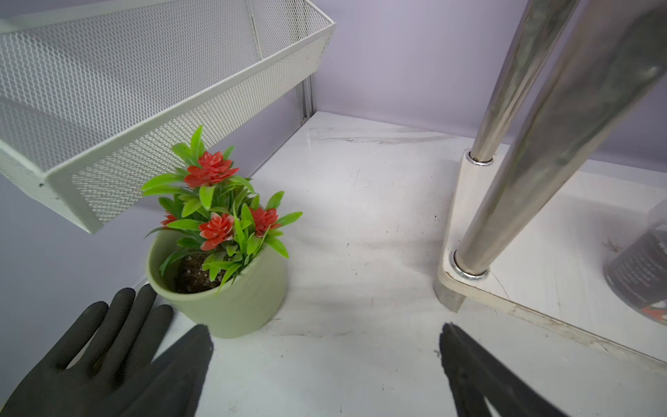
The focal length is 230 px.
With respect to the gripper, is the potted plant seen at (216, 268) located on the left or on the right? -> From the hand's current position, the potted plant seen at (216, 268) is to the left.
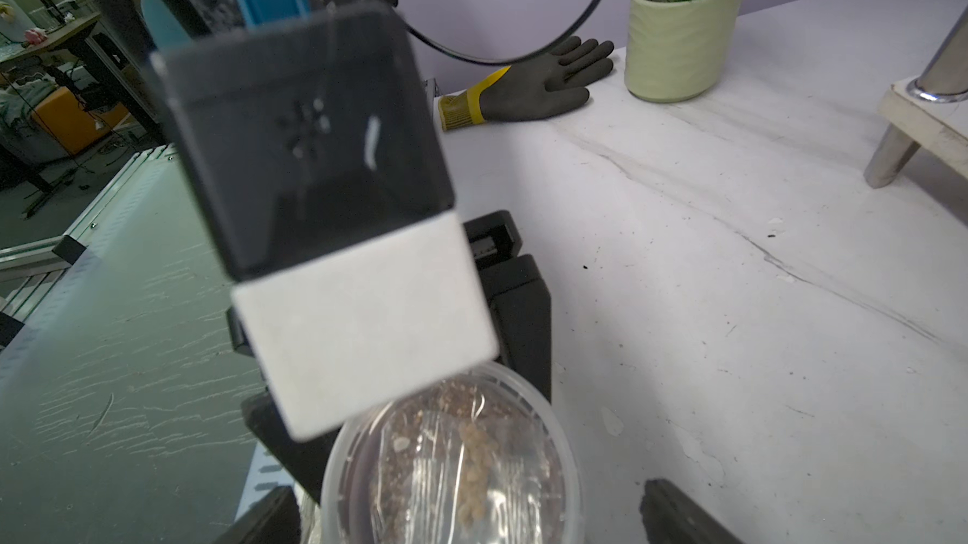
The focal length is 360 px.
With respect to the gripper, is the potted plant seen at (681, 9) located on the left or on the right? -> From the hand's current position, the potted plant seen at (681, 9) is to the right.
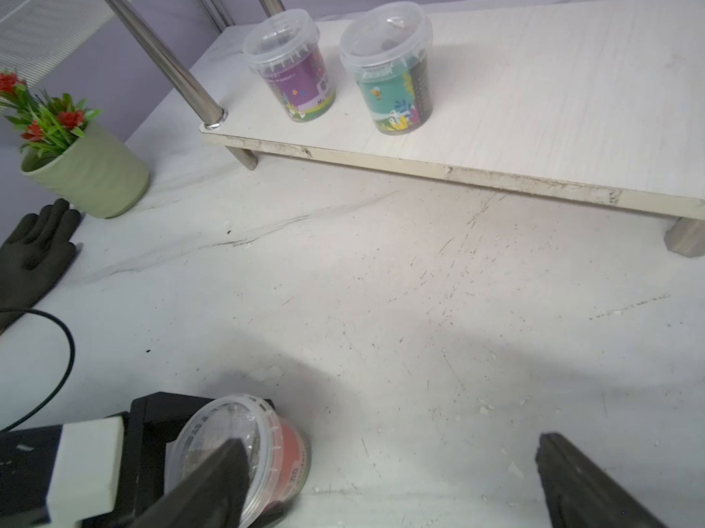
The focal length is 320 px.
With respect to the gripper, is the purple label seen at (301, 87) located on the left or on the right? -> From the hand's current position, the purple label seen at (301, 87) is to the left.
